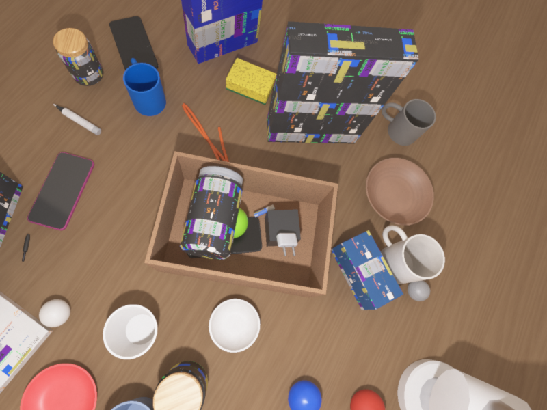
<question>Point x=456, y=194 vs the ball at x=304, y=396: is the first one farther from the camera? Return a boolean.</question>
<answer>True</answer>
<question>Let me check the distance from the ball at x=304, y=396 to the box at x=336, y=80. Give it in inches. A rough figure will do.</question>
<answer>They're about 21 inches apart.</answer>
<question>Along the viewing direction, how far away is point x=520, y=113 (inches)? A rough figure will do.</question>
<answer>That's 36 inches.</answer>
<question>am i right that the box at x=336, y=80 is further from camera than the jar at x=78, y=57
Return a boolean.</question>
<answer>False</answer>
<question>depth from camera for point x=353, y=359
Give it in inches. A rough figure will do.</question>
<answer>27 inches or so.</answer>
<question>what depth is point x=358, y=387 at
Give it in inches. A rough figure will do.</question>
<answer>Roughly 27 inches from the viewpoint.</answer>
